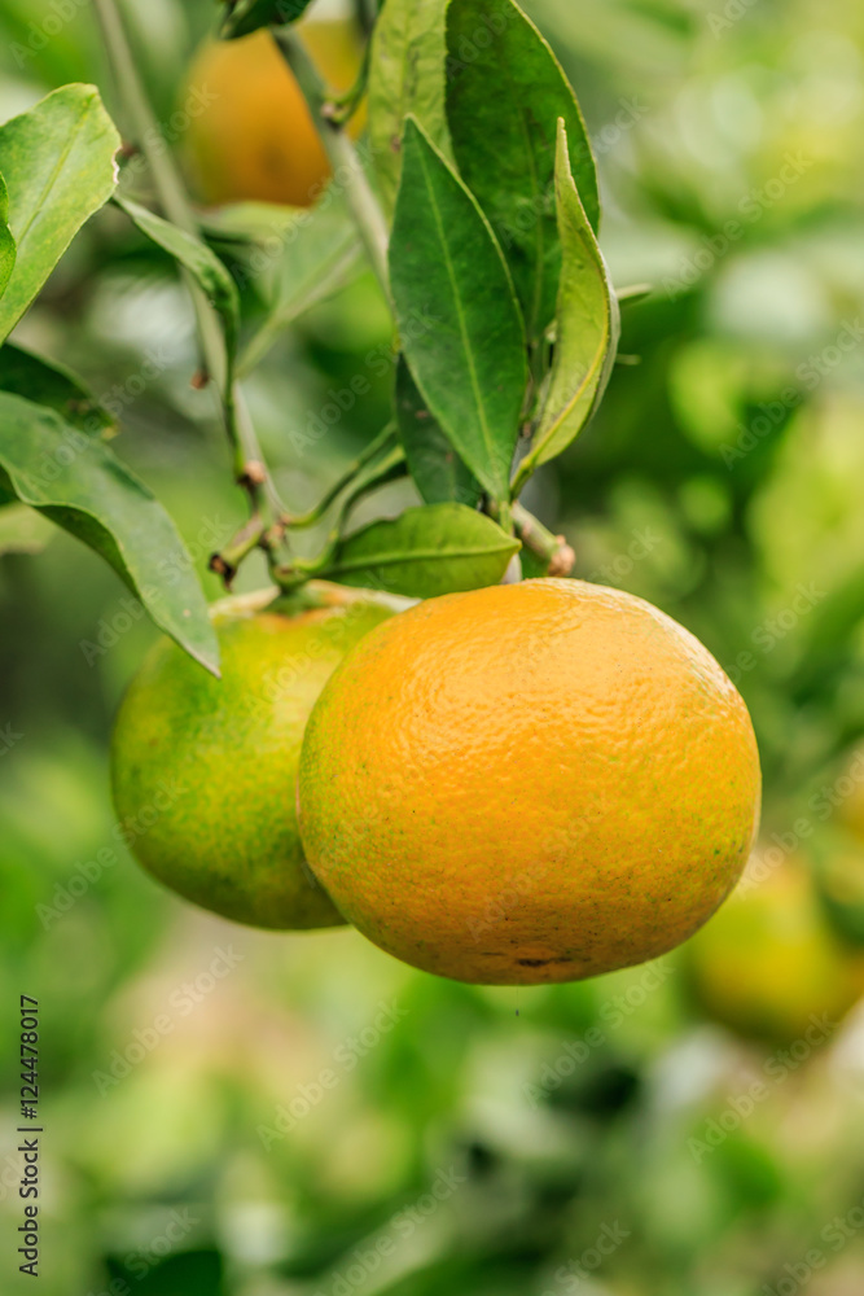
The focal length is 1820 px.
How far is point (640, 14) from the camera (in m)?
0.49
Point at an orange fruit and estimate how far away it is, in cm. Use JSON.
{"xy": [529, 786], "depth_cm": 26.1}
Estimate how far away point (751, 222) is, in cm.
54.5
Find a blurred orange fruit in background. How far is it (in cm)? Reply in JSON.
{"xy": [264, 115], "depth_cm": 50.6}
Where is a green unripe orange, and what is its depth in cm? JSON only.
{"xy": [233, 757], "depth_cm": 30.2}
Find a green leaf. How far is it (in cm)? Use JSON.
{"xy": [457, 312], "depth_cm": 28.9}
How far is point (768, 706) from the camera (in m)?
0.53
